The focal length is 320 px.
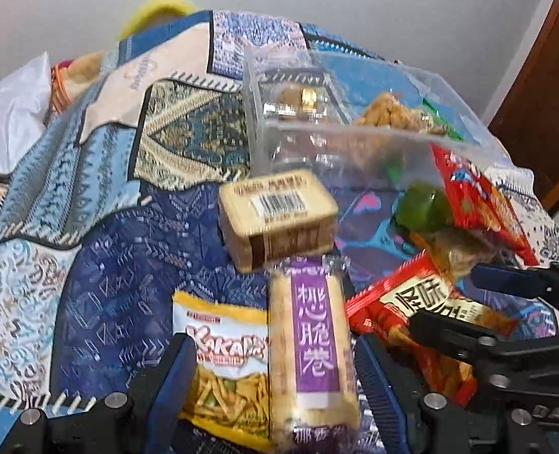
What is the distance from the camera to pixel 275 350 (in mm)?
156

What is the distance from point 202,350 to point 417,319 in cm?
11.3

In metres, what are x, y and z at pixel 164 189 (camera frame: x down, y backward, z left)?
(-0.035, -0.270, 0.103)

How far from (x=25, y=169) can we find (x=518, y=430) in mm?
437

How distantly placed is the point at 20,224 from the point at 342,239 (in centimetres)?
29.1

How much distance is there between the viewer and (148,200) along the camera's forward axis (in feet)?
0.788

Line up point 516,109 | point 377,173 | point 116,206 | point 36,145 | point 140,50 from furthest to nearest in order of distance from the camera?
1. point 516,109
2. point 140,50
3. point 36,145
4. point 377,173
5. point 116,206

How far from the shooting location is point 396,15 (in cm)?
125.1

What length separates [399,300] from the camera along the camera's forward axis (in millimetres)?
183

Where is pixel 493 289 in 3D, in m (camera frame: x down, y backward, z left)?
(0.040, -0.180, -0.150)

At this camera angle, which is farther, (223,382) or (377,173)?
(377,173)

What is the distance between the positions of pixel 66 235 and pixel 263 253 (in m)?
0.192

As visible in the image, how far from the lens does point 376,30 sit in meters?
1.321

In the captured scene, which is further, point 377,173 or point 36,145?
point 36,145

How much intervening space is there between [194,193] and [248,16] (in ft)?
1.465

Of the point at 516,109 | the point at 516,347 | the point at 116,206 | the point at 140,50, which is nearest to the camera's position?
the point at 516,347

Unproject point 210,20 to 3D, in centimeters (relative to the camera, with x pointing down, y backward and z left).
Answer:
(-38.7, -48.2, 12.5)

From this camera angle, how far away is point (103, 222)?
0.227m

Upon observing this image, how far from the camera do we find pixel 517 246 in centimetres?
20.9

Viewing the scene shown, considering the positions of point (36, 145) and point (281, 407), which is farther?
point (36, 145)

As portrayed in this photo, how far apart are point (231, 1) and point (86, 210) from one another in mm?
1264

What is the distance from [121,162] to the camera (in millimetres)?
268

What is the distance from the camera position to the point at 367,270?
22.5 centimetres
